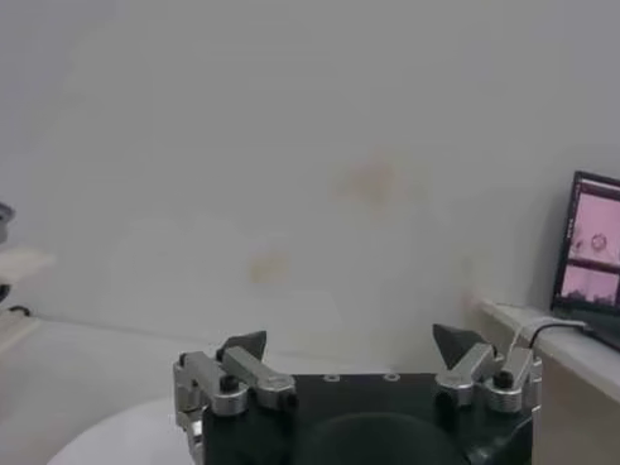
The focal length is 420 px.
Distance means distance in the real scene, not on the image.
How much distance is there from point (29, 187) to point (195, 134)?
278 millimetres

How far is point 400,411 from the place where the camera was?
0.464ft

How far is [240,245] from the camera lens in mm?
707

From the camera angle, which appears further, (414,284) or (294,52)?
(414,284)

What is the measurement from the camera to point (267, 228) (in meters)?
0.71

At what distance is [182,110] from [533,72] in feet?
1.98

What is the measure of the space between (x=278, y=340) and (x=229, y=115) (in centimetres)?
38.9

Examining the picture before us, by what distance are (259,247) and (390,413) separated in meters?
0.58

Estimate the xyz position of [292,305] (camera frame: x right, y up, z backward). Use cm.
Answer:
(-3.0, -12.7, -72.9)

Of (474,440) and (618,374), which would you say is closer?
(474,440)

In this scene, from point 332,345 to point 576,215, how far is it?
1.642 ft

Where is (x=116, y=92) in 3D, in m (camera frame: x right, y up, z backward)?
(-0.307, 0.222, -0.681)

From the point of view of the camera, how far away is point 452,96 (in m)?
0.71

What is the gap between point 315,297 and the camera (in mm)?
731

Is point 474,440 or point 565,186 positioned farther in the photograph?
point 565,186

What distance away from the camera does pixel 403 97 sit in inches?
27.49

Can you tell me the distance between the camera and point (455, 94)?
706 mm

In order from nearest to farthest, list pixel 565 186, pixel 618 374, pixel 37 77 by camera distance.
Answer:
pixel 618 374
pixel 37 77
pixel 565 186

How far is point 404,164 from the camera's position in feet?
2.34

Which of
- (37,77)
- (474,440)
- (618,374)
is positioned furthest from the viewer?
(37,77)

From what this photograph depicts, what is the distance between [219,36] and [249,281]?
1.300ft

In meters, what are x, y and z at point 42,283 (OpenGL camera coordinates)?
(-0.432, -0.083, -0.690)

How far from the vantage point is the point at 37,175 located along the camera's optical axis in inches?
26.99
